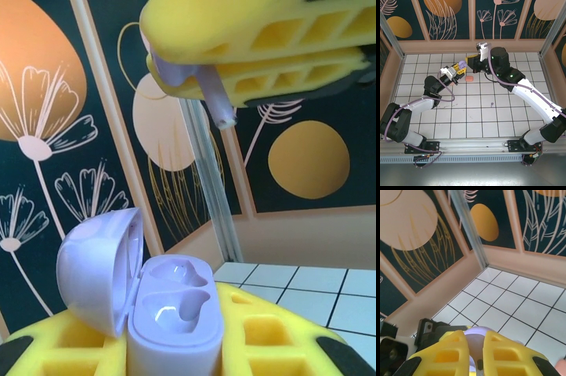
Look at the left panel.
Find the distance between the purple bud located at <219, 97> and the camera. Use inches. Its depth is about 3.3 inches.
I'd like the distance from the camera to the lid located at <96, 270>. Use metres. Approximately 0.060 metres.
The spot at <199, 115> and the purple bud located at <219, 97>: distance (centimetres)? roughly 76.1 centimetres
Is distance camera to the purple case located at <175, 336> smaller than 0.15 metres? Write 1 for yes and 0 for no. 1
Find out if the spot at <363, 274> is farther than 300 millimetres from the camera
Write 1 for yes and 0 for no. 1
